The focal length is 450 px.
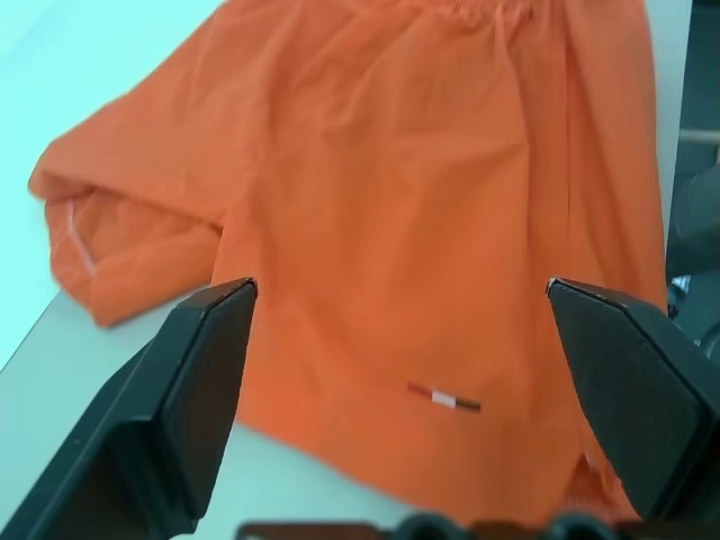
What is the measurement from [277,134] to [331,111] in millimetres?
40

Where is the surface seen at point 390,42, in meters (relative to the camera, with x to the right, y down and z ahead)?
(0.023, -0.168, 0.321)

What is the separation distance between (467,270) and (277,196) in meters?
0.13

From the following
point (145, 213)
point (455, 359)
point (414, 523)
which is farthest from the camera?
point (145, 213)

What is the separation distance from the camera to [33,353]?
313 mm

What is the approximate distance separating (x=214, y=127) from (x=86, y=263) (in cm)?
13.7

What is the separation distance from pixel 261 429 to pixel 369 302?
0.09 metres

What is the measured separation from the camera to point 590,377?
86 mm

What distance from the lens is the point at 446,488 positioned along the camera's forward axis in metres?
0.19

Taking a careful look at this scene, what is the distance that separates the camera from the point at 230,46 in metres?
0.35

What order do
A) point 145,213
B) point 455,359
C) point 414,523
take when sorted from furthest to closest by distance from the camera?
point 145,213 → point 455,359 → point 414,523

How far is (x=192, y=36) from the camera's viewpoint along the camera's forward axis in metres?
0.37

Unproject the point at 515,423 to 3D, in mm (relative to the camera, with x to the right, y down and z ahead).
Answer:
(69, 67, 193)

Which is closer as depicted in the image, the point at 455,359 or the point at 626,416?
the point at 626,416

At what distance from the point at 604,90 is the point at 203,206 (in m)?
0.25

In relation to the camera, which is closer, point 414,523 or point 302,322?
point 414,523

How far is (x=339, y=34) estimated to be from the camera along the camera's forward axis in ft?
1.09

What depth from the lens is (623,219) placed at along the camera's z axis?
0.695ft

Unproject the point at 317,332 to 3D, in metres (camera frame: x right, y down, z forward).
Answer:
(-0.022, 0.033, 0.243)

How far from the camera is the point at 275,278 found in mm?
264

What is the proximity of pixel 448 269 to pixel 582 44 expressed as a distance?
164 millimetres

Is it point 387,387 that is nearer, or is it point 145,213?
point 387,387

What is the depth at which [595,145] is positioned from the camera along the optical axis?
236 millimetres
